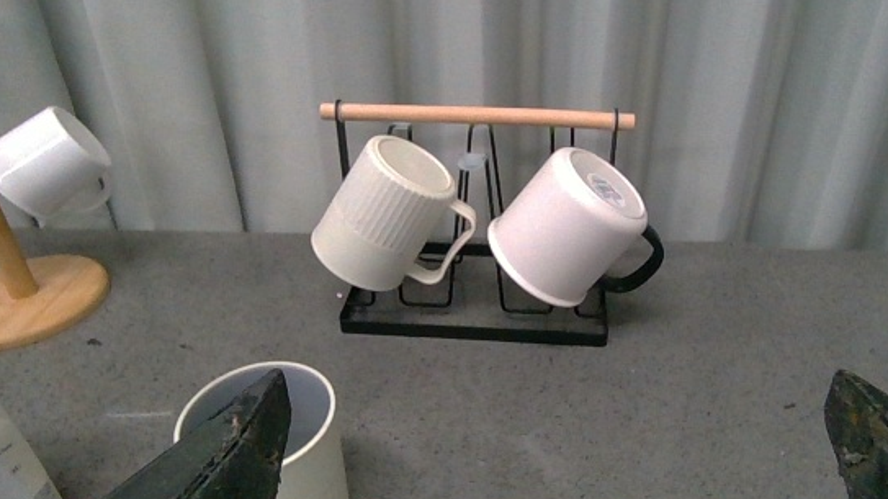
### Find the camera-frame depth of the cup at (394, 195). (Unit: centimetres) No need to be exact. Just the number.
46

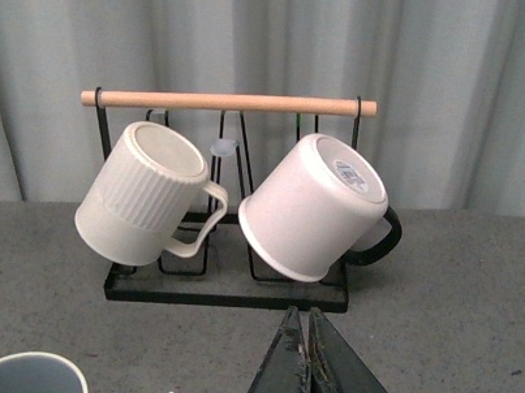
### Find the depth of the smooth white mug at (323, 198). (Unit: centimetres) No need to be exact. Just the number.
38

